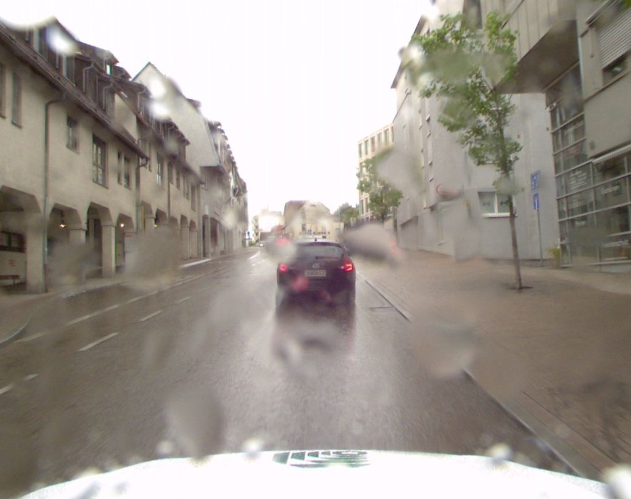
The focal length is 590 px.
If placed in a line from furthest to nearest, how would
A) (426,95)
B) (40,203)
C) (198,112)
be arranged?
(198,112) → (40,203) → (426,95)

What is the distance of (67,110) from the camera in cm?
2066

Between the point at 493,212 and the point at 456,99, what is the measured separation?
1682 cm

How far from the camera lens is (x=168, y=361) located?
7315 millimetres

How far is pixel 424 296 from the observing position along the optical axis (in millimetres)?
13516

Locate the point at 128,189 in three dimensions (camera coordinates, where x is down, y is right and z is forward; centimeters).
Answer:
(-288, -892, 2789)

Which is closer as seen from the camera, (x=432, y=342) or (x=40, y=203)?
(x=432, y=342)

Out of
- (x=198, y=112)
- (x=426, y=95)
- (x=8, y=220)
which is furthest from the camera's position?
(x=198, y=112)

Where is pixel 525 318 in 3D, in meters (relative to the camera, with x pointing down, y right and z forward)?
(1.09, 3.38, 9.49)

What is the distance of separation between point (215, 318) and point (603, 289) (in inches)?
315

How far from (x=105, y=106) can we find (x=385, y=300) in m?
18.8

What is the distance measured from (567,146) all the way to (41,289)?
54.9ft

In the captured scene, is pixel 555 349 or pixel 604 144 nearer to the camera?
pixel 555 349

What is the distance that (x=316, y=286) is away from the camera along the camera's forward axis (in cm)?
1225

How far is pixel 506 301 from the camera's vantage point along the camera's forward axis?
11.5m

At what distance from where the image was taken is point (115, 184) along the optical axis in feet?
85.1

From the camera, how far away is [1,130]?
1591 cm

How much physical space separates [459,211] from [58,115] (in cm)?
1989

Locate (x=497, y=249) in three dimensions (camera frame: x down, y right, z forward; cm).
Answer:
(-3, 917, 2948)

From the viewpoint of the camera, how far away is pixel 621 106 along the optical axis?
1149 centimetres

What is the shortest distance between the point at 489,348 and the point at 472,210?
75.5 ft

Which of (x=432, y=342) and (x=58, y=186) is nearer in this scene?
(x=432, y=342)

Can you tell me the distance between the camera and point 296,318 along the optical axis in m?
12.0
